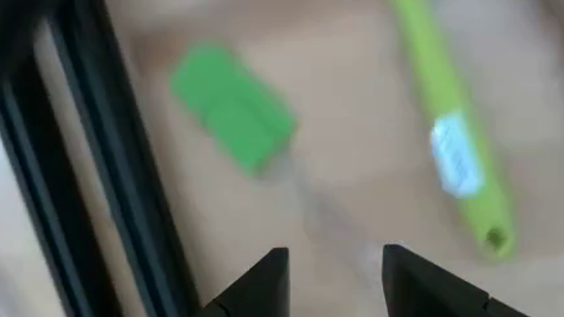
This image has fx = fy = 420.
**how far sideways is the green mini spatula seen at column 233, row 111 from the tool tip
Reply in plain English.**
Measured sideways from the fingers, the position of the green mini spatula seen at column 233, row 111 is 4.1 cm left.

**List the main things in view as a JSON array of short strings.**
["green spatula-like head with a clear handle", "lime green handle with a pale label", "pale beige surface", "dark parallel bars", "black gripper fingers"]

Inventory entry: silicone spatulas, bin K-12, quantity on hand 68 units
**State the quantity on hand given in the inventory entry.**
The quantity on hand is 68 units.

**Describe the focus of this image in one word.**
Blurry

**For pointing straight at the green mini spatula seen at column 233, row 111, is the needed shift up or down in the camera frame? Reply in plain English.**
In the camera picture, the jaws need to travel toward the green mini spatula seen at column 233, row 111 by going up.

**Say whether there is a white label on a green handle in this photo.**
Yes, there is.

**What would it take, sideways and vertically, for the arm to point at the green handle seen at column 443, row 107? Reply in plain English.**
The alignment correction needed for the green handle seen at column 443, row 107 in the gripper's own frame is 5.2 cm right and 2.8 cm up.

